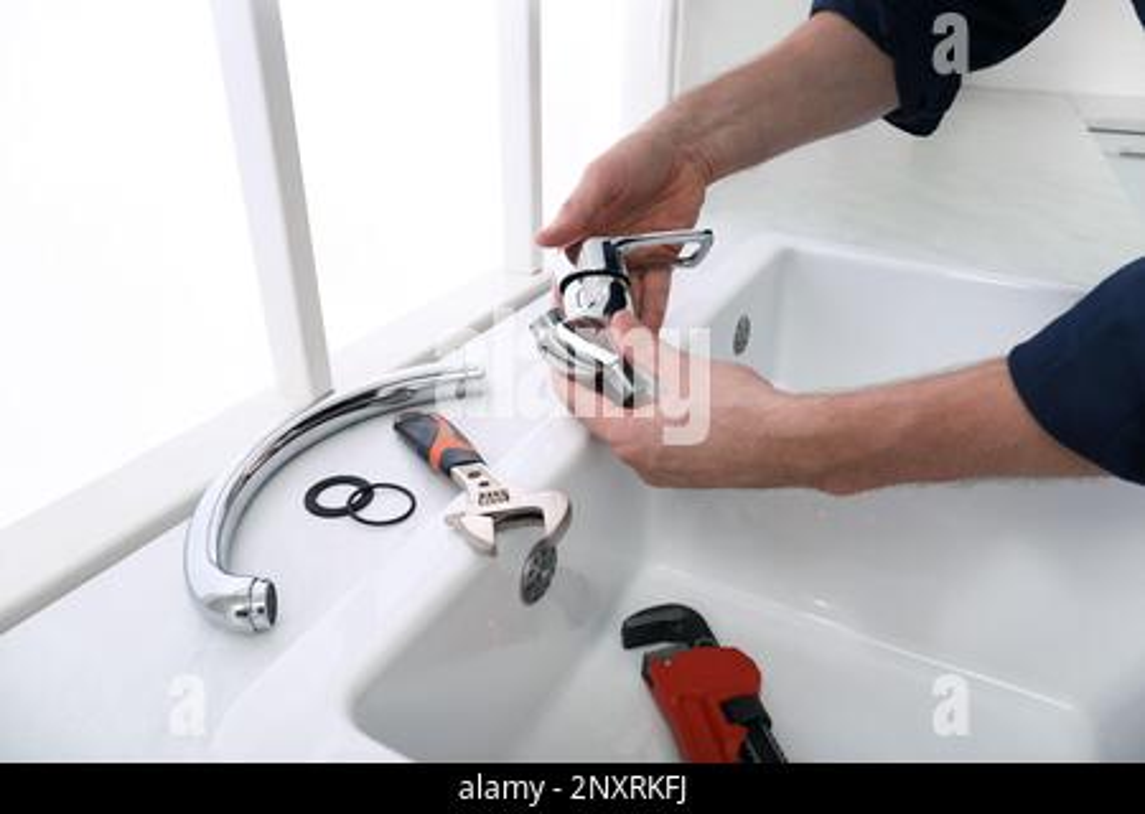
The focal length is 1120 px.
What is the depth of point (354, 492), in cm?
69.4
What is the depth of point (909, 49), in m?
0.840
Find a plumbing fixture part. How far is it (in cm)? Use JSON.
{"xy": [263, 464], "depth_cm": 69.0}
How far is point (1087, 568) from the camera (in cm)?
77.0
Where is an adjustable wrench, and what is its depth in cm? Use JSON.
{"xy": [703, 688], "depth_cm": 71.8}
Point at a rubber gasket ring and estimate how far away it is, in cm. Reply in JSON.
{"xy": [352, 499], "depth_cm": 68.8}
